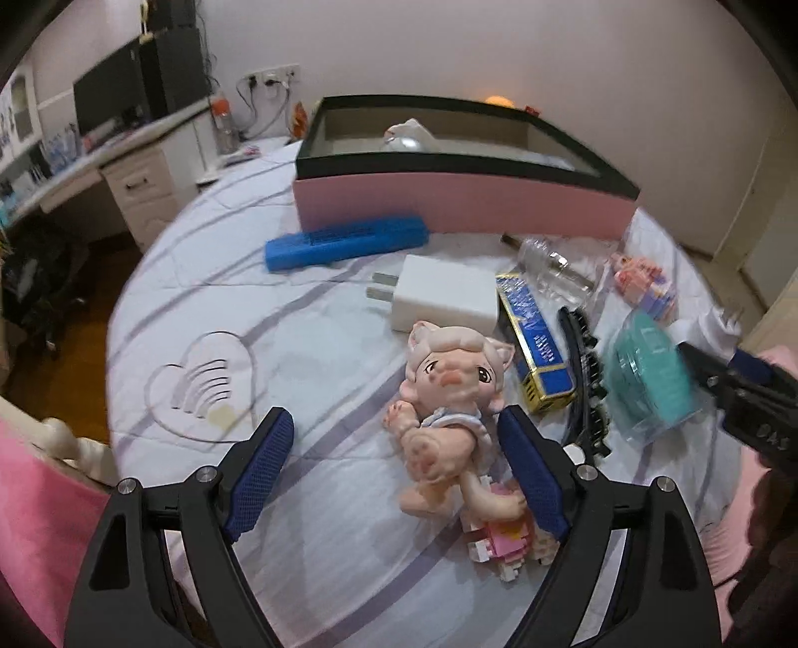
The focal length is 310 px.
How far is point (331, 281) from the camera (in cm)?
14.3
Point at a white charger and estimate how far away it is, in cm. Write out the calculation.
Location: (450, 293)
Opposite edges: (366, 291), (497, 297)
Size in the image = sqrt((497 - 366)^2 + (297 - 291)^2) = 131 px
True size: about 5.6 cm
Distance from the camera = focal length * true size / size in the image = 310 * 5.6 / 131 = 13.3 cm
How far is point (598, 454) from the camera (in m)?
0.094
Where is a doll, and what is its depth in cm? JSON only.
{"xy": [443, 398], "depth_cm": 8.4}
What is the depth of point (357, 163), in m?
0.140
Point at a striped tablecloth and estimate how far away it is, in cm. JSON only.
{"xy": [318, 349], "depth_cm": 11.9}
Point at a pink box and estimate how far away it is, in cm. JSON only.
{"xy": [450, 198], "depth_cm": 16.1}
